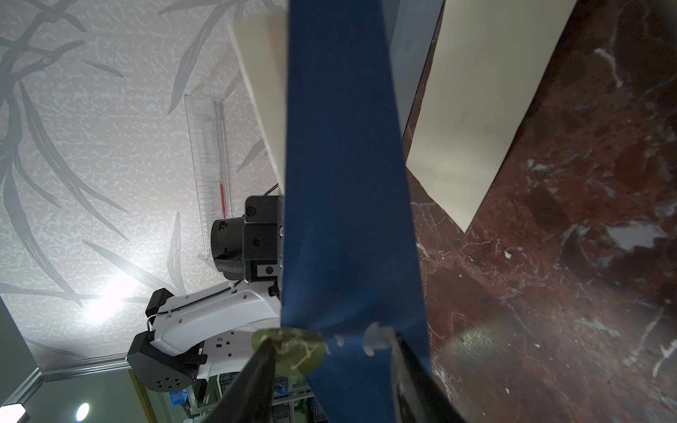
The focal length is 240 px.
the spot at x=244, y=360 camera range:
38.9 centimetres
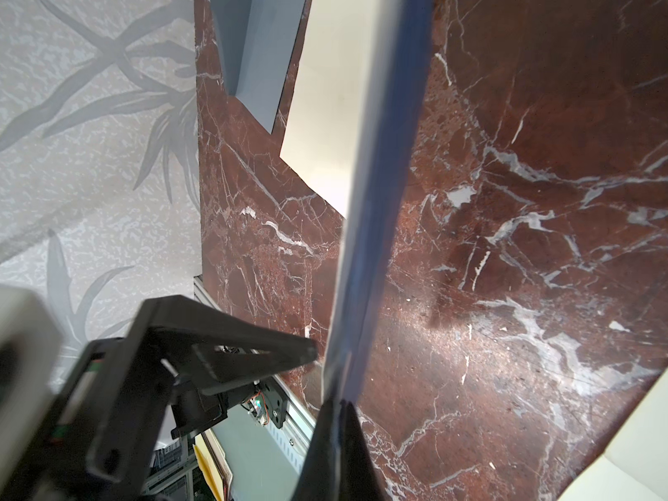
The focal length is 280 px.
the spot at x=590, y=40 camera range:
15.7 centimetres
